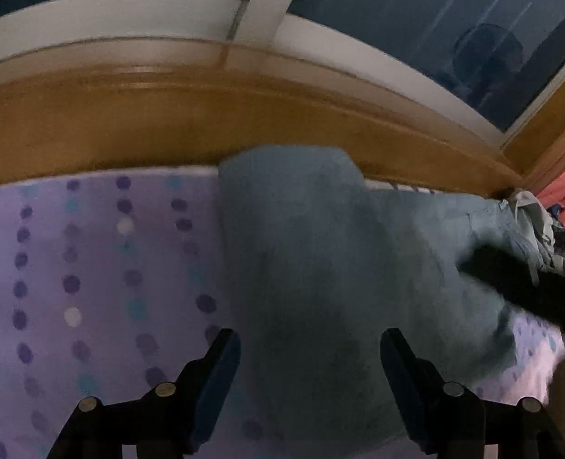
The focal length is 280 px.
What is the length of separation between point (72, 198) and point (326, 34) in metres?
0.286

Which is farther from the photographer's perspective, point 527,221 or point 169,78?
point 527,221

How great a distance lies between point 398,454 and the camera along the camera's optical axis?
126 millimetres

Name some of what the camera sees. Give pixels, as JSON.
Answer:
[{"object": "wooden window ledge", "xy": [127, 134]}, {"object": "blue-grey denim garment", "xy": [335, 300]}]

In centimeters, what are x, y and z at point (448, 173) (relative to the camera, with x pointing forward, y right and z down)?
(37.6, 25.2, -9.4)

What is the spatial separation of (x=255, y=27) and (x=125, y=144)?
0.553 feet

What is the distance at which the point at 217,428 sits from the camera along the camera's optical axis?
113mm

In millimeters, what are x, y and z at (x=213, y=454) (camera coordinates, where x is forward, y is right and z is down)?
(104, -38, 109)

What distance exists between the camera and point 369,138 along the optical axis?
0.880 feet

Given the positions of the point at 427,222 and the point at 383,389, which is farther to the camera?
the point at 427,222

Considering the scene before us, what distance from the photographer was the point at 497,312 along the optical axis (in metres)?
0.246

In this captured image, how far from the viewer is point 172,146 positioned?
0.197 meters

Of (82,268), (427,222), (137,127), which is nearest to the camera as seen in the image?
(82,268)

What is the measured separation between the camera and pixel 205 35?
234 millimetres

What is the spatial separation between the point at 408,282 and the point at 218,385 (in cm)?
19.0

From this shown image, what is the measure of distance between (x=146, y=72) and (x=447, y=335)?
315mm

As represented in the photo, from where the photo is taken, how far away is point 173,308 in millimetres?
144

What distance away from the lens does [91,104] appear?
14.7cm
